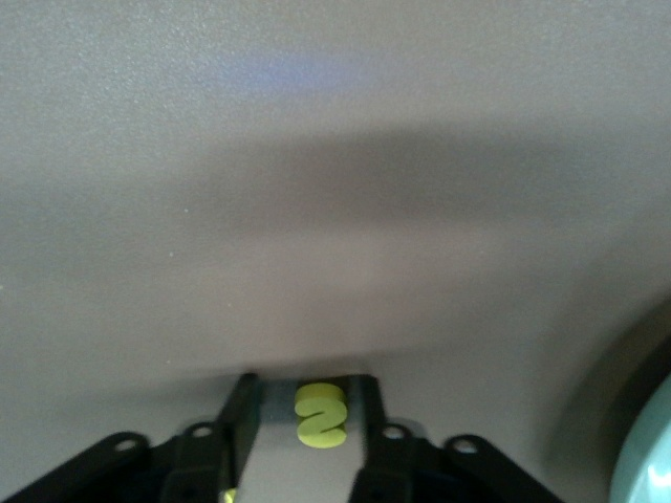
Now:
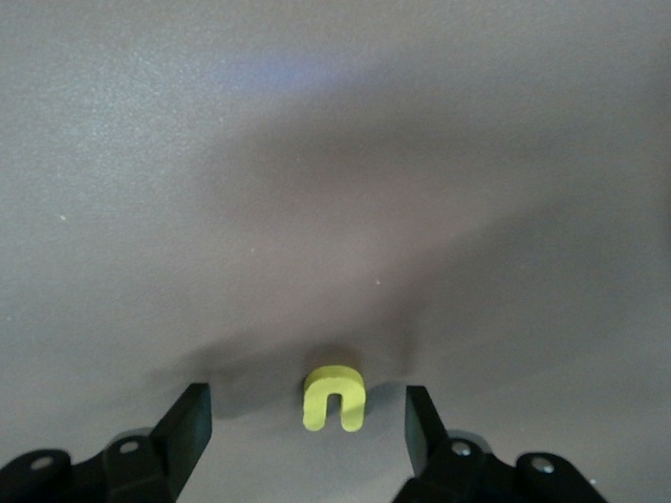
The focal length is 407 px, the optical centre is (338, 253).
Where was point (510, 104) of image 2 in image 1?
[426, 314]
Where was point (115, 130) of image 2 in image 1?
[71, 229]
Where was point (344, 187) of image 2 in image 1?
[264, 336]
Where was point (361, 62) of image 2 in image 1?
[308, 244]
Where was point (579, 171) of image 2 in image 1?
[469, 381]
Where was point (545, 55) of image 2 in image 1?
[467, 286]
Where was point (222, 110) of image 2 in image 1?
[174, 244]
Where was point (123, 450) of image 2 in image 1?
on the gripper
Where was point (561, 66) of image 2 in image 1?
[478, 298]
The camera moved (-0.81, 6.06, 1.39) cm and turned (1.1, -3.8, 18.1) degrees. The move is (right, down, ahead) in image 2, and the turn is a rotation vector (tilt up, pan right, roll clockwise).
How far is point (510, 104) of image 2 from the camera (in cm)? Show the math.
Same point in image 1: (426, 314)
Lens distortion: small
Corrected for the turn = (426, 314) rotated by (-1.1, 3.8, -18.1) degrees = (471, 288)
Shift in y = 288 - 104 = 184 px
Pixels from centre = 288 - 253 = 35 px
Depth = (focal length * move down - pixels from centre * move ahead) / shift = (407 * 6.06 - 35 * 1.39) / 184 = (2466.42 - 48.65) / 184 = 2417.77 / 184 = 13.1 cm
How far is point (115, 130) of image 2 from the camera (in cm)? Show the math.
Same point in image 1: (71, 229)
Lens distortion: small
Corrected for the turn = (71, 229) rotated by (-1.1, 3.8, -18.1) degrees = (114, 314)
Shift in y = 314 - 130 = 184 px
Pixels from centre = 314 - 253 = 61 px
Depth = (focal length * move down - pixels from centre * move ahead) / shift = (407 * 6.06 - 61 * 1.39) / 184 = (2466.42 - 84.79) / 184 = 2381.63 / 184 = 12.9 cm
